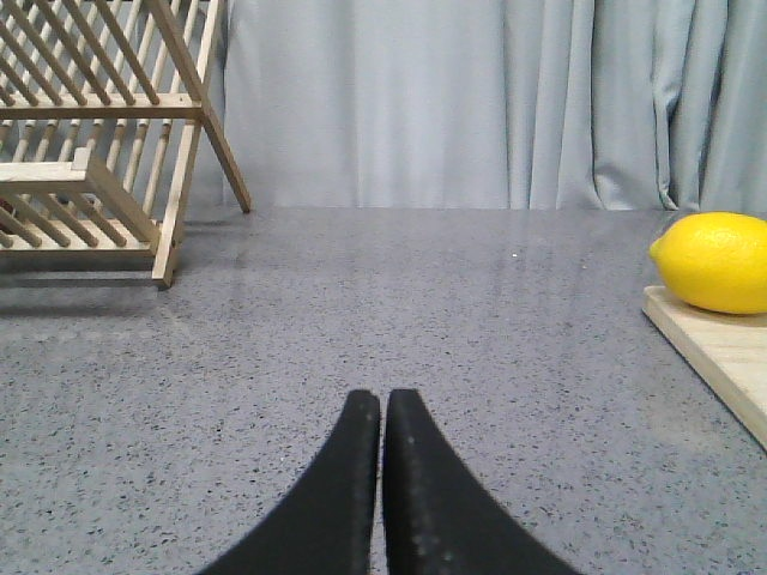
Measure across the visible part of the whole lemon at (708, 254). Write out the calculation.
Real size ~ 6.1 cm
Endpoints: (708, 212), (708, 308)
Size in the image = 308 - 212 = 96 px
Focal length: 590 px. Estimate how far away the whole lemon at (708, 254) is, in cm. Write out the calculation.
Distance = focal length * real size / size in the image = 590 * 6.1 / 96 = 37.5 cm
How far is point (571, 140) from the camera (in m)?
0.723
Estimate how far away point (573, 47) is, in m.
0.682
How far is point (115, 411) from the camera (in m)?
0.312
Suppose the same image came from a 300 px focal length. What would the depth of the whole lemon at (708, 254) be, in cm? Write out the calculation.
Distance = focal length * real size / size in the image = 300 * 6.1 / 96 = 19.1 cm
